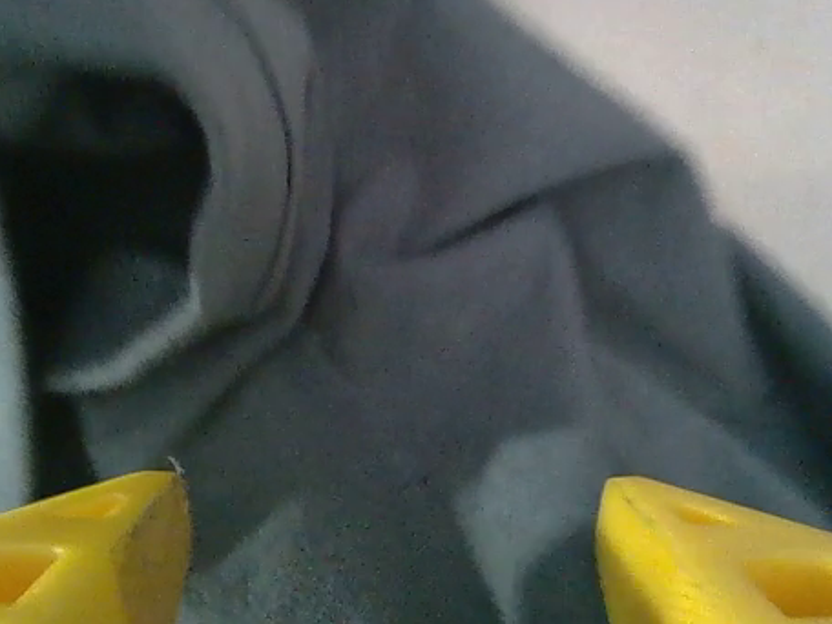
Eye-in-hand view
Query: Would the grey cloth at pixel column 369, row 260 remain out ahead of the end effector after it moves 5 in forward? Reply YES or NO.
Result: NO
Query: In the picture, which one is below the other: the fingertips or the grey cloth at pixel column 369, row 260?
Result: the fingertips
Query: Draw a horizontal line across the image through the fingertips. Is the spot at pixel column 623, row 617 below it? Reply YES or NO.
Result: YES
